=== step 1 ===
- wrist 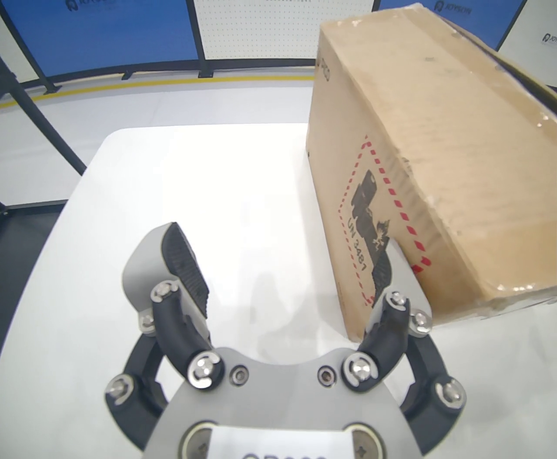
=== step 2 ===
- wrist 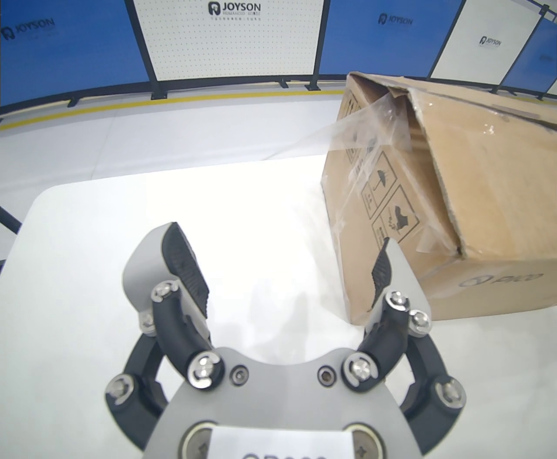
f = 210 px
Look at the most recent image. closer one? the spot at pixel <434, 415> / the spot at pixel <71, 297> spot at pixel <434, 415>
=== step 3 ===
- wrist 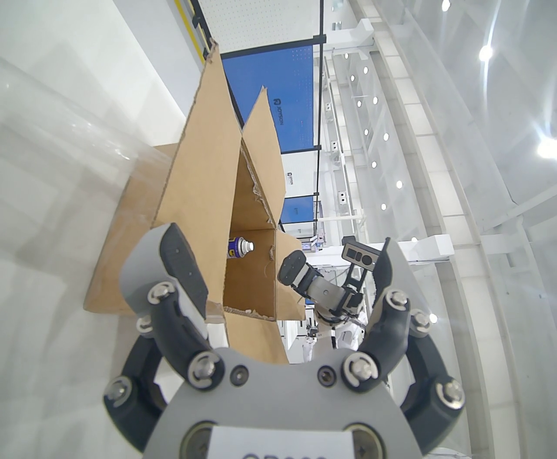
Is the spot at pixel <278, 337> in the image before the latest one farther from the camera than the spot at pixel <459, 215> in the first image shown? Yes
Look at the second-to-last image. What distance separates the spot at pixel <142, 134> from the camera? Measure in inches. 57.3
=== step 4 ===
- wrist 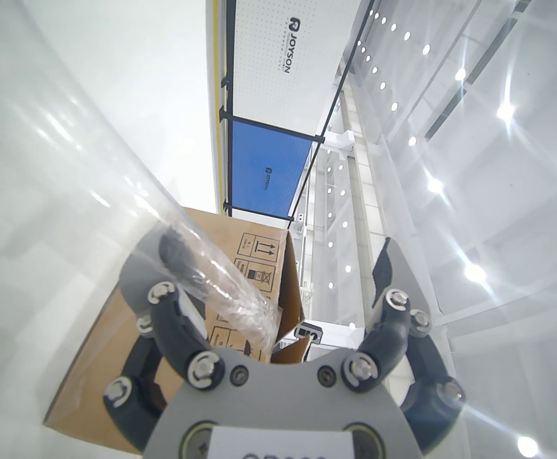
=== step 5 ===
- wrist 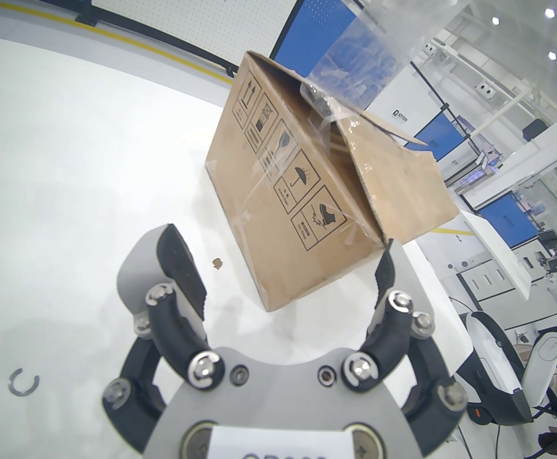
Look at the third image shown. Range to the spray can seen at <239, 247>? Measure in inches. 17.8
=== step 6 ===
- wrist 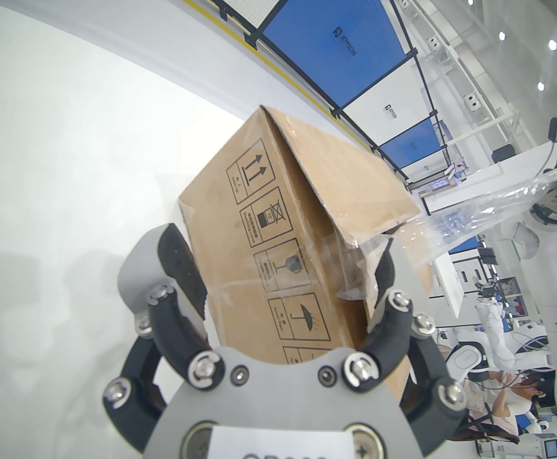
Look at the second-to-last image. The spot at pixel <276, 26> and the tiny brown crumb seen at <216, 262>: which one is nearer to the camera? tiny brown crumb seen at <216, 262>
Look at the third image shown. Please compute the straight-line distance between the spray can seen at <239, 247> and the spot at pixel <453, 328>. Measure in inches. 273.3
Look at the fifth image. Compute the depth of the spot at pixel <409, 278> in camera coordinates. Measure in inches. 3.5
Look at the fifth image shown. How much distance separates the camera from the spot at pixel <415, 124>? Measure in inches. 126.0
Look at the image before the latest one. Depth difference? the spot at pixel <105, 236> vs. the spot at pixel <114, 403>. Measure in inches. 5.2
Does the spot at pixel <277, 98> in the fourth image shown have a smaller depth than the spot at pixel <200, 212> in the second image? No
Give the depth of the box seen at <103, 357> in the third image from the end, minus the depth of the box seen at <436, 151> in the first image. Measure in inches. 2.0
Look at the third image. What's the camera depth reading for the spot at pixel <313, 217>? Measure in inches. 212.7
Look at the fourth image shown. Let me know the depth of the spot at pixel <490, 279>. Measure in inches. 129.4
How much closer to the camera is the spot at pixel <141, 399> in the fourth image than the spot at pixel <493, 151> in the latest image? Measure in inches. 159.6
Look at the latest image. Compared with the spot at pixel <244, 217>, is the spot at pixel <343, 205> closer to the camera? Yes
